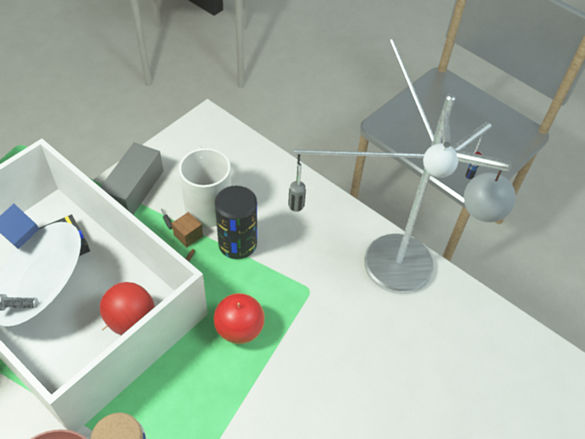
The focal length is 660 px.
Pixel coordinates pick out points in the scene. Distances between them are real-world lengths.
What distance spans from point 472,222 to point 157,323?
65.33 inches

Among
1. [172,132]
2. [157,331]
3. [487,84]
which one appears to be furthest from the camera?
[487,84]

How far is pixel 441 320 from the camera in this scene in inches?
41.05

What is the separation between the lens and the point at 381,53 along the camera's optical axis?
9.443 ft

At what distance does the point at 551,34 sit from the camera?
177.7 centimetres

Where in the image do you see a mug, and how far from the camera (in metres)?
(203,173), 1.139 metres

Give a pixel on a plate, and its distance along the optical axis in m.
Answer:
(39, 269), 1.016 m

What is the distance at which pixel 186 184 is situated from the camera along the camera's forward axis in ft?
3.46

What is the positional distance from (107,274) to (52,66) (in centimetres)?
195.5

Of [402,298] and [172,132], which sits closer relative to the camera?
[402,298]

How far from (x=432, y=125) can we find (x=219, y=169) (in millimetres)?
1034

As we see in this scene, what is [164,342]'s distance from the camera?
38.12 inches

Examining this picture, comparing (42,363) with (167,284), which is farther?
(167,284)

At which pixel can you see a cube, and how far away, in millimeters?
(17, 226), 1005 millimeters

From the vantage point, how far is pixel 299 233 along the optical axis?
44.61 inches

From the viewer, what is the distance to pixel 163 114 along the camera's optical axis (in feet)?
8.53

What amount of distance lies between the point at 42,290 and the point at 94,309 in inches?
3.39

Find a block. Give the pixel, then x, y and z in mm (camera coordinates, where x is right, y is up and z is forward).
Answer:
(187, 229), at (-174, -16, 1084)

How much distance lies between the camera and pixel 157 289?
41.38 inches

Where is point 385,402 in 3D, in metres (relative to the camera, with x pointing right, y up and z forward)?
(0.136, -0.267, 0.959)

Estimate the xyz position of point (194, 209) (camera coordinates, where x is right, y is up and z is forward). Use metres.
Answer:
(-0.164, 0.017, 1.098)
